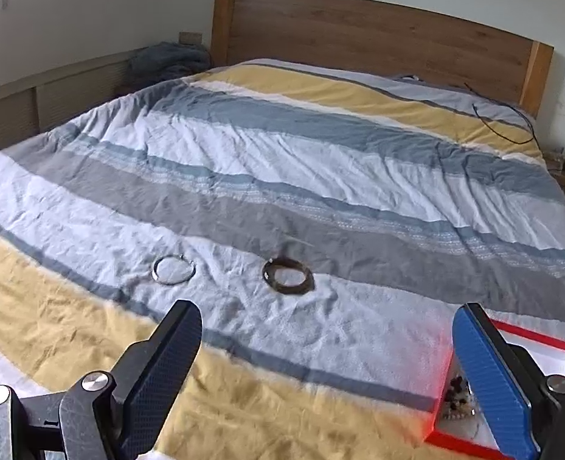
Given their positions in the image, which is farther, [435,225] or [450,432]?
[435,225]

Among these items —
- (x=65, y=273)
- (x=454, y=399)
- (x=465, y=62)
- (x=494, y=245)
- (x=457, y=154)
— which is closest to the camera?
(x=454, y=399)

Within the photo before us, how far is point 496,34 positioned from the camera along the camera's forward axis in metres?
1.45

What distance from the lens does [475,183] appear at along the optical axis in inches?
38.60

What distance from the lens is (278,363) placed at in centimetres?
45.1

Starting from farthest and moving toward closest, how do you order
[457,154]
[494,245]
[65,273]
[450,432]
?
[457,154] > [494,245] > [65,273] > [450,432]

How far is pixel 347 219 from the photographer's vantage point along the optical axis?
74.5cm

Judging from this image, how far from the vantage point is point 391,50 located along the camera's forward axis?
5.489 feet

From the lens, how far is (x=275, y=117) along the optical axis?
126.1 cm

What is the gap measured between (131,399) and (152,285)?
1.607 ft

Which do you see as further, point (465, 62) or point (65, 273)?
point (465, 62)

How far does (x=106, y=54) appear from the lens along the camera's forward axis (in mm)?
1756

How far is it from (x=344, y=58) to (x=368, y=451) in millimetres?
1823

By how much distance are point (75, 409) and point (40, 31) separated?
73.06 inches

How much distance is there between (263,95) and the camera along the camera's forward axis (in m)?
1.48

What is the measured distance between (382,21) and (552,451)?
1.95 metres

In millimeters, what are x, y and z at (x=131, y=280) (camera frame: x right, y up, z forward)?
(-232, -79, 540)

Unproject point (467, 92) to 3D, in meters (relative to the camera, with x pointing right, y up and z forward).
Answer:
(0.873, 0.652, 1.543)

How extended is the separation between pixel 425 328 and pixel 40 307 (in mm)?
565

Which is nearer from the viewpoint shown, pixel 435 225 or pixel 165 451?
pixel 165 451

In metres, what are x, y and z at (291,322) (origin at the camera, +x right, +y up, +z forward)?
(0.010, -0.128, 0.510)

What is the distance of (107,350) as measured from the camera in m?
0.43

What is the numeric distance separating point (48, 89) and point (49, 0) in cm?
43.4
